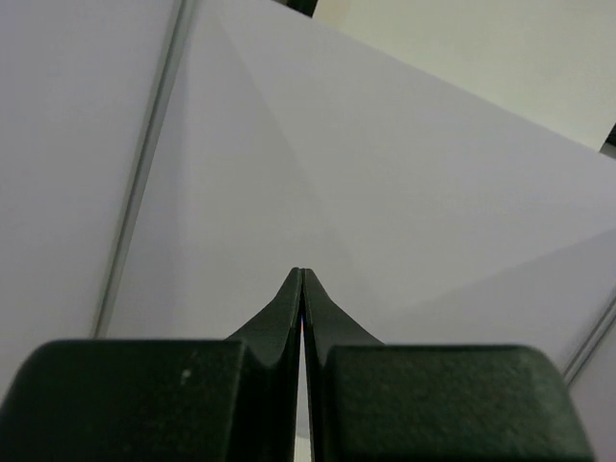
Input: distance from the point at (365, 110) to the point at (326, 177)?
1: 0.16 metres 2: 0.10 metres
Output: 1
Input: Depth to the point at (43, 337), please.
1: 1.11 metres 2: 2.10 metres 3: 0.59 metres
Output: 3
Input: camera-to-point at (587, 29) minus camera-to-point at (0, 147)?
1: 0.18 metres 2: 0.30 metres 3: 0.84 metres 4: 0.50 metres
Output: 4
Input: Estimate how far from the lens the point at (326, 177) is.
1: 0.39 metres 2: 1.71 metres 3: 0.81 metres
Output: 3
